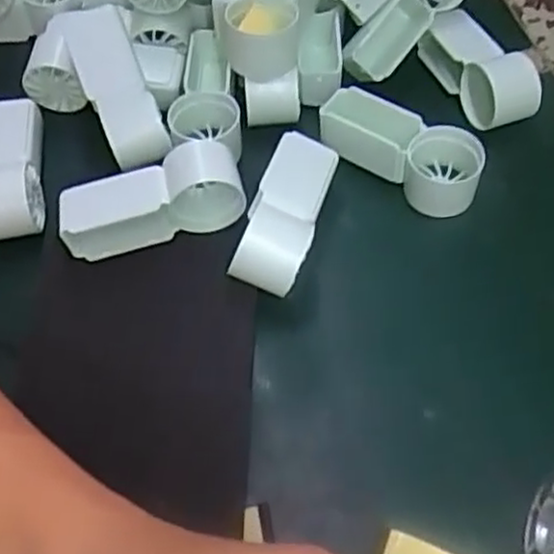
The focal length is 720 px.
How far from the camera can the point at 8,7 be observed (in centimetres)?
44.8

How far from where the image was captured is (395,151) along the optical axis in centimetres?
38.1

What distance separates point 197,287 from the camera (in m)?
0.37

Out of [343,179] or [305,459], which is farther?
[343,179]

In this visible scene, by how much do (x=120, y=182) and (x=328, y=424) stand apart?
161 millimetres

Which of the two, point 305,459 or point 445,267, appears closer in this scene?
point 305,459

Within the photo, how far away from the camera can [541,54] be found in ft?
1.52

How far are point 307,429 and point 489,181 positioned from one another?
7.09 inches

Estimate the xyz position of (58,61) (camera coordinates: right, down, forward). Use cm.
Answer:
(-12.9, -12.7, 41.5)

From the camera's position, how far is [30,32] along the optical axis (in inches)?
18.45

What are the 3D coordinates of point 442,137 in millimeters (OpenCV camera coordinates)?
(91, -77, 389)

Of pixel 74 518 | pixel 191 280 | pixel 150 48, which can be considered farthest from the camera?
pixel 150 48

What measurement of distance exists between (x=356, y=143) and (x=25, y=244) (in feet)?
0.62

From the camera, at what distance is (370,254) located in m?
0.39

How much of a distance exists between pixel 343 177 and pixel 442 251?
0.232 feet

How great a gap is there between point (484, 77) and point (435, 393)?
0.18 meters

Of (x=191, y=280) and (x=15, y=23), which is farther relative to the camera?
(x=15, y=23)

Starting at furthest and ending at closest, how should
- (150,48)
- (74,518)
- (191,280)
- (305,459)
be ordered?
(150,48) → (191,280) → (305,459) → (74,518)

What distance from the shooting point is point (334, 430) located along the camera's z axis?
0.34m

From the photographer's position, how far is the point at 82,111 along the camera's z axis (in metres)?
0.43

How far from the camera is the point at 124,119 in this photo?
38.8 centimetres

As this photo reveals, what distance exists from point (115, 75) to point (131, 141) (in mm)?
38

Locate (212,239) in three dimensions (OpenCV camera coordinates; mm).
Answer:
(-35, -20, 385)
